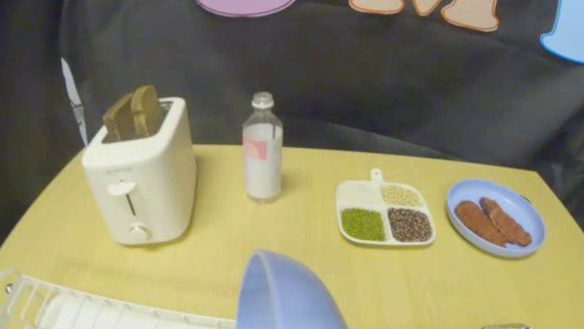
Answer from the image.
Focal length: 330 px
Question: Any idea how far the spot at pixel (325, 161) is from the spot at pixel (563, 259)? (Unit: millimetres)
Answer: Around 527 mm, point to point.

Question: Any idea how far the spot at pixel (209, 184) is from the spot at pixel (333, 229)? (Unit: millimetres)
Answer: Around 246 mm, point to point.

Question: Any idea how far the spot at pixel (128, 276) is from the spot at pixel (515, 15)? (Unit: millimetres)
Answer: Around 988 mm, point to point.

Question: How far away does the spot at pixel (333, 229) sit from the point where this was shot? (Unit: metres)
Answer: Approximately 0.507 m.

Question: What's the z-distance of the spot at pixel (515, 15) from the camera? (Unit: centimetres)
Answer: That's 61.0 cm.

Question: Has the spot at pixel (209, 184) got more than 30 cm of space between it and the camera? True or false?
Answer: True.

